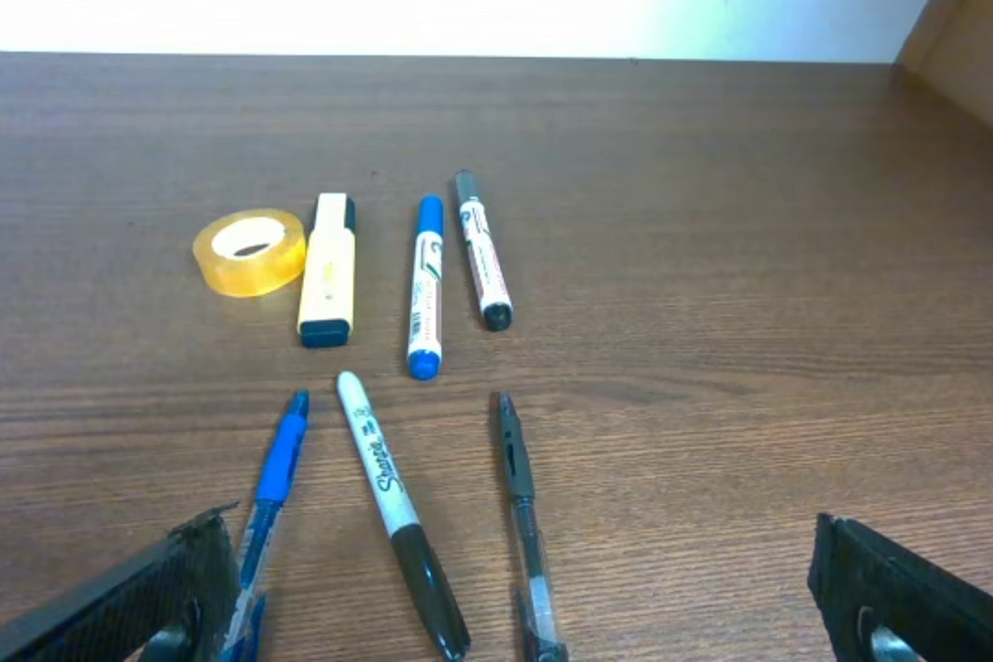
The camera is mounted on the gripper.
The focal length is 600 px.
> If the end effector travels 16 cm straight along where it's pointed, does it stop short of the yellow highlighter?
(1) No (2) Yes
2
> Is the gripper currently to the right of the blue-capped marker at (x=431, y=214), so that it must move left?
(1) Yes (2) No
1
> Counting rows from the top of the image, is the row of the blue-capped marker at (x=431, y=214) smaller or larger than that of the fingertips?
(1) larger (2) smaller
2
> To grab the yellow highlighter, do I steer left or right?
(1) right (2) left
2
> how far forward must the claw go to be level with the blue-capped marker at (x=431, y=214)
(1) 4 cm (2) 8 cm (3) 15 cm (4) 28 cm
4
